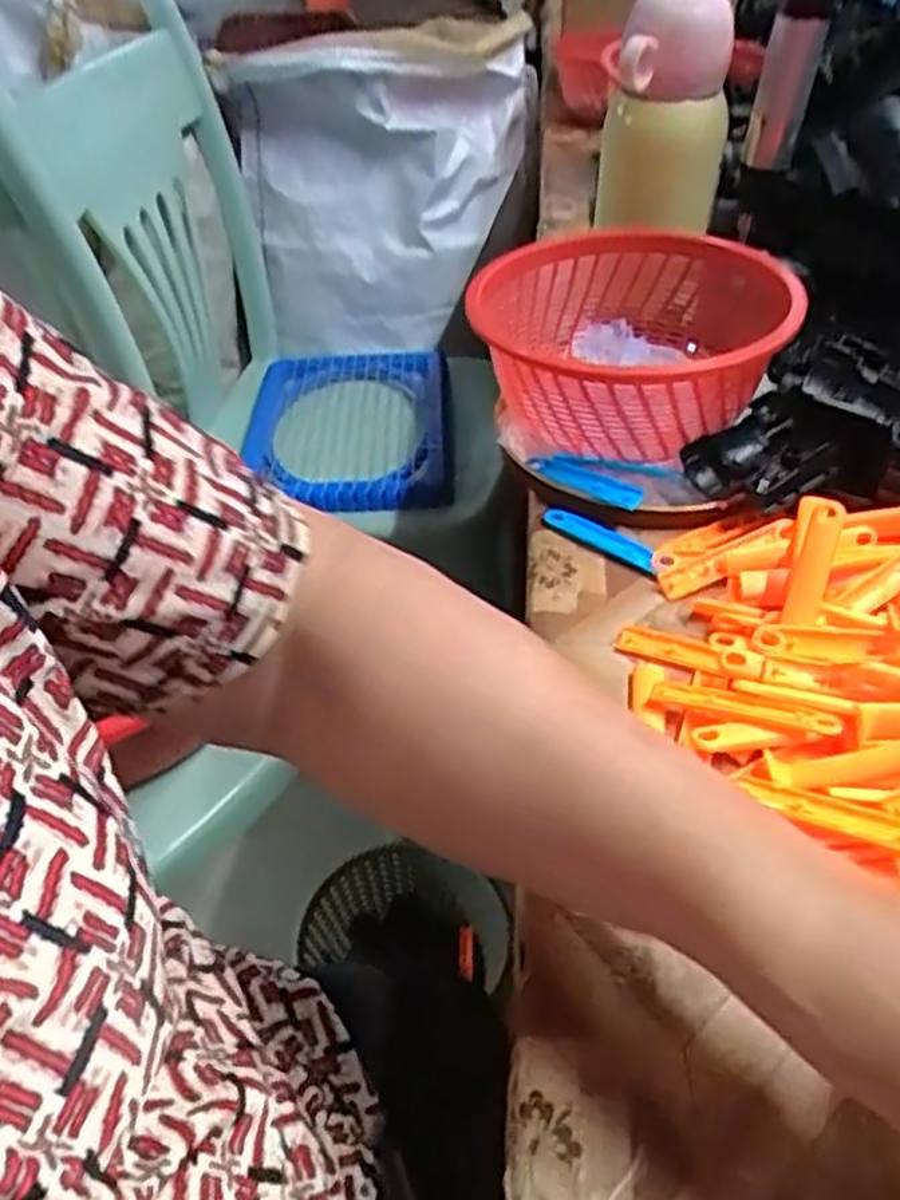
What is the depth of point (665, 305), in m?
0.481
